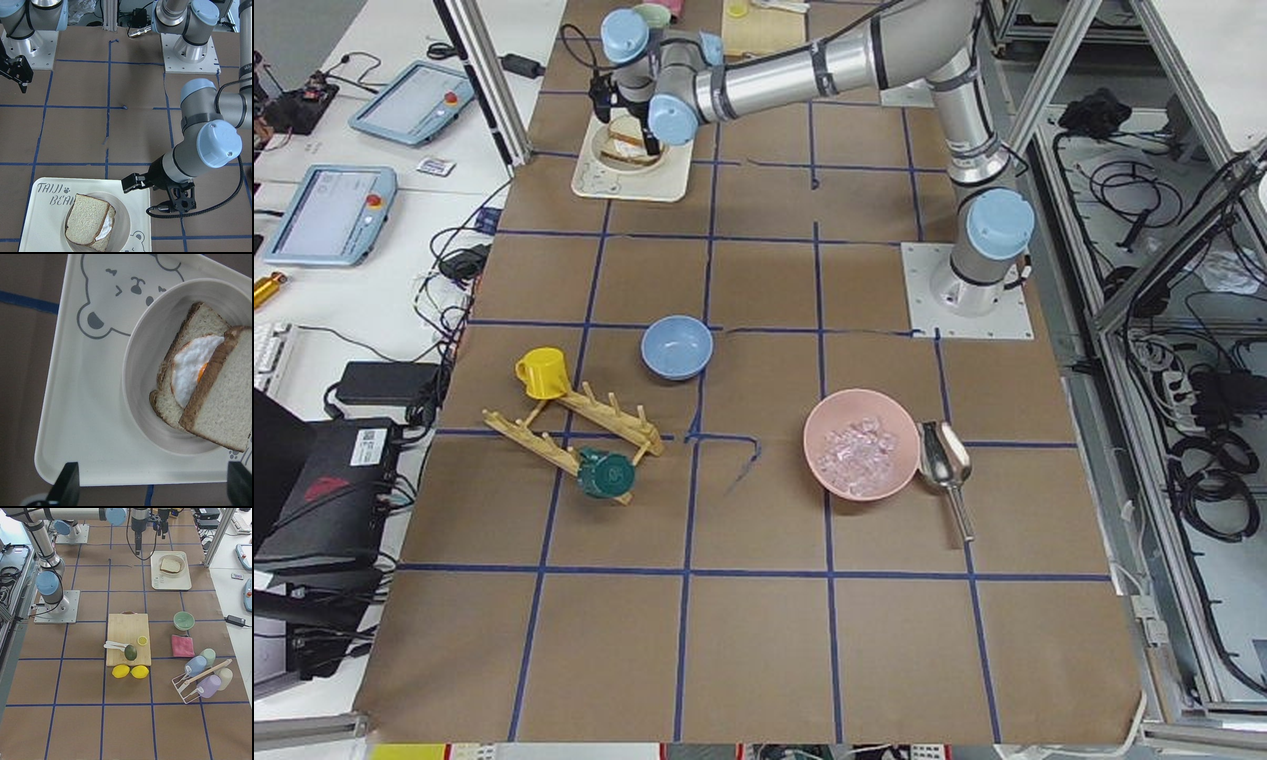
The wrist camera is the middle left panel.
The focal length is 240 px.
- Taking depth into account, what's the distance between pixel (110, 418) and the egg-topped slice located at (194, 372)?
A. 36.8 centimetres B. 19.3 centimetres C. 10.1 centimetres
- C
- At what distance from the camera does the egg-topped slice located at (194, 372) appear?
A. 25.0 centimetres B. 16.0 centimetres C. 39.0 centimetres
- A
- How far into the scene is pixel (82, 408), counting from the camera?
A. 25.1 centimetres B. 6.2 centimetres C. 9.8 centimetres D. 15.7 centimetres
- A
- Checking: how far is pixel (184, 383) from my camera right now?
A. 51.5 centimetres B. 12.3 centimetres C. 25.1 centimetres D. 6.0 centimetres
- C
